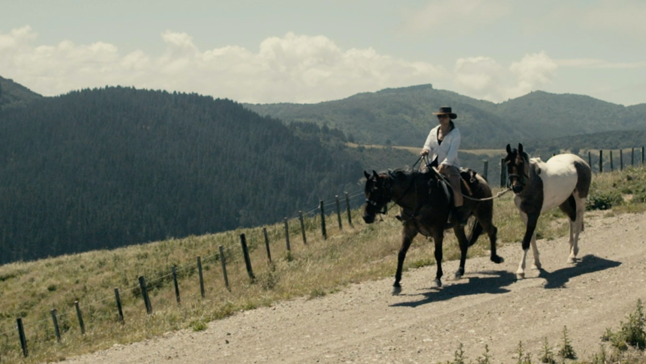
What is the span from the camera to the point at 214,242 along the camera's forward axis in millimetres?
41195

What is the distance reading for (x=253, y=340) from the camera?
11.7 meters

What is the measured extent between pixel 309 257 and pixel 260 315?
11876 millimetres

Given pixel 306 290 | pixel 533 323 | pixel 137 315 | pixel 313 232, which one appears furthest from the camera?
pixel 313 232

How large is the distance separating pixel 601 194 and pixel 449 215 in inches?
389

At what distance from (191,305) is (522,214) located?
33.1 feet

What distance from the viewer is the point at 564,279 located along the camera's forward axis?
12.2 metres

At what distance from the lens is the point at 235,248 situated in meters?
35.5

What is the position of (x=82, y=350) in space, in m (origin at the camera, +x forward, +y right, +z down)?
(14.54, -5.37, 3.76)

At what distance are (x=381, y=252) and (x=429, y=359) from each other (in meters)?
10.9

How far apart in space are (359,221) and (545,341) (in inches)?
984

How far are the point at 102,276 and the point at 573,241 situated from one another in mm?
29528

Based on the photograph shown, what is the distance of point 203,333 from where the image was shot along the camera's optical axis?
1336cm

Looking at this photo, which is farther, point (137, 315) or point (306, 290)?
point (137, 315)

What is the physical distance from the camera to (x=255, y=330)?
12513mm

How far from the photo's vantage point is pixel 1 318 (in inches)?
1301

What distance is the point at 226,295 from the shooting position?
66.8ft

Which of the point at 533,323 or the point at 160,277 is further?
the point at 160,277

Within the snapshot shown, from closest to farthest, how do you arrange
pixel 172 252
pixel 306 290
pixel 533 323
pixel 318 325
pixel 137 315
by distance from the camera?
pixel 533 323, pixel 318 325, pixel 306 290, pixel 137 315, pixel 172 252

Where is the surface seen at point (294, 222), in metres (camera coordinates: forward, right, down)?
(39.99, -1.78, 2.51)

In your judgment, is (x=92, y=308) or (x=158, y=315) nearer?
(x=158, y=315)

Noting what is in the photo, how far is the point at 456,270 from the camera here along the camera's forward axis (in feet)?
45.7

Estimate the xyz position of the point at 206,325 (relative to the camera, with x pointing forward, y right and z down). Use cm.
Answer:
(1415, -254, 311)
